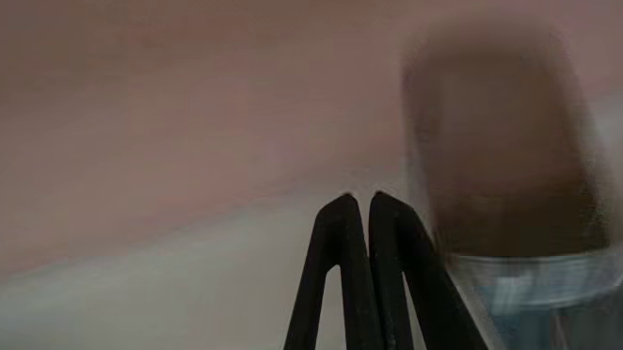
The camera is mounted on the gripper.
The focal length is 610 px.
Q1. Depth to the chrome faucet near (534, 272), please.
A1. About 4.5 inches.

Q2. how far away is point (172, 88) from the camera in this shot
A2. I'd estimate 8.0 inches.

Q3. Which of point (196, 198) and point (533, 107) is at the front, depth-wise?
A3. Point (533, 107) is nearer.

